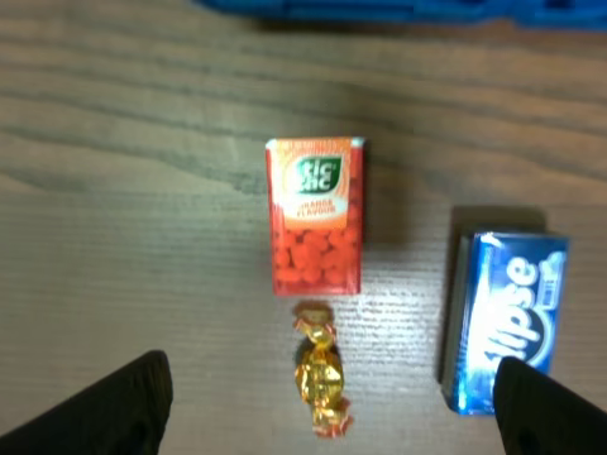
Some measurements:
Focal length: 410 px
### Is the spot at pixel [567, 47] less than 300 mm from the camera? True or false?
True

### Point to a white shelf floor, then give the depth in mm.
Not in this picture

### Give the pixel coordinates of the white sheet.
Not found

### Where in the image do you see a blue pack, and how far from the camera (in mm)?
[503, 321], 155 mm

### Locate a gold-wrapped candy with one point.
[320, 387]

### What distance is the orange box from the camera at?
161 mm

